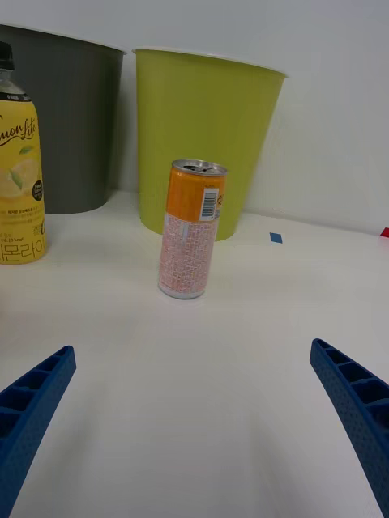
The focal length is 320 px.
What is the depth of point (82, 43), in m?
0.371
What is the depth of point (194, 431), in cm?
20.5
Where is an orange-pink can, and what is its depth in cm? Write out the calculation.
Position in the image: (190, 230)
Endpoints: (179, 298), (200, 160)
Apparent size = √((200 − 179)² + (298 − 160)²) = 140 px
Real size ≈ 13.9 cm
Depth = focal length × real size ÷ apparent size = 320 × 13.9 ÷ 140 = 31.8 cm
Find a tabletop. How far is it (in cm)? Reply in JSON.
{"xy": [203, 388], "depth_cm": 23.7}
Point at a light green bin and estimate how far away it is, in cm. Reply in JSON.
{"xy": [204, 137], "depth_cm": 38.5}
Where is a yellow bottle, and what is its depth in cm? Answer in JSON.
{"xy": [19, 174], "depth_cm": 30.2}
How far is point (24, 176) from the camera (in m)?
0.305
